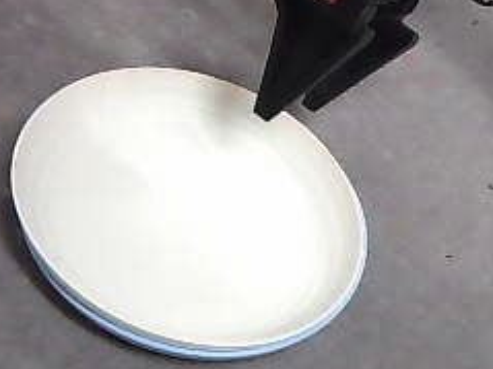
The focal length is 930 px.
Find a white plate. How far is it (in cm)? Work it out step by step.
Pixel: (199, 225)
Edge pixels: (17, 142), (356, 287)
Apparent size = sqrt((356 - 17)^2 + (287 - 142)^2) = 369 px
Physical size ≈ 20.6 cm
Distance from the camera = focal length * physical size / apparent size = 930 * 20.6 / 369 = 51.9 cm
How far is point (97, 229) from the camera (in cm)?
52.9
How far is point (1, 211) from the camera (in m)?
0.526
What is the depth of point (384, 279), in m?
0.587
